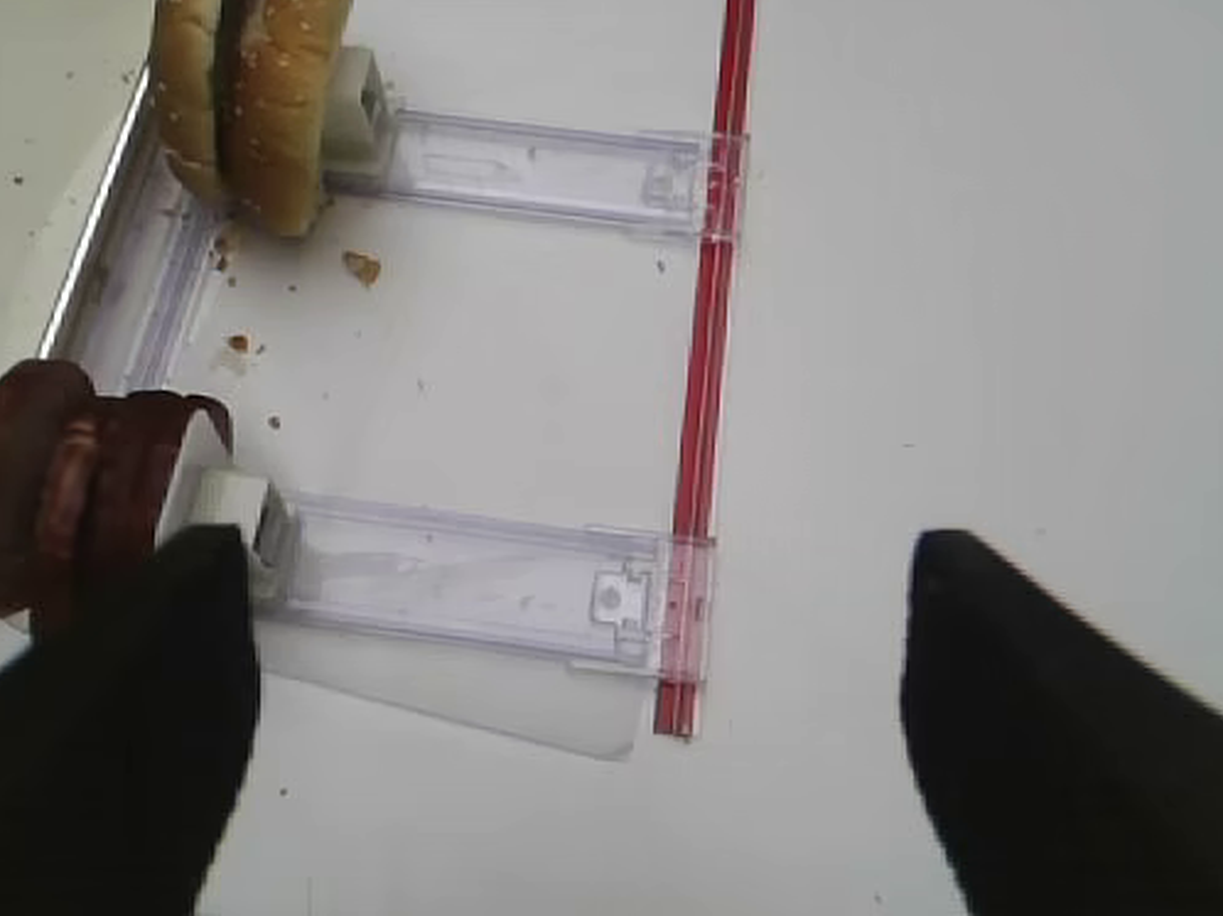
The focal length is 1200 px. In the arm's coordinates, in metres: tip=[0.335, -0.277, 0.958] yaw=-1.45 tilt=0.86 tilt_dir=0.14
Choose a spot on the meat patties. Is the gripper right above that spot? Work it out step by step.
Meat patties: at (47, 487)
Where the gripper would land: (594, 799)
Offset right in the image ≈ -0.124 m
Offset up in the image ≈ 0.060 m
Image right, in the arm's axes = (cos(yaw), sin(yaw)) = (cos(-1.45), sin(-1.45)) = (0.121, -0.993)
Image up, in the arm's axes = (-sin(yaw), cos(yaw)) = (0.993, 0.121)
Move = offset right * image right + offset up * image up = -0.124 * (0.121, -0.993) + 0.060 * (0.993, 0.121) = (0.045, 0.130) m
Goal = tip + move = (0.335, -0.277) + (0.045, 0.130) = (0.380, -0.147) m
Length of the move = sqrt(0.045^2 + 0.130^2) = 0.138 m
Lined up (within 0.02 m)? 0.138 >= 0.02, so no
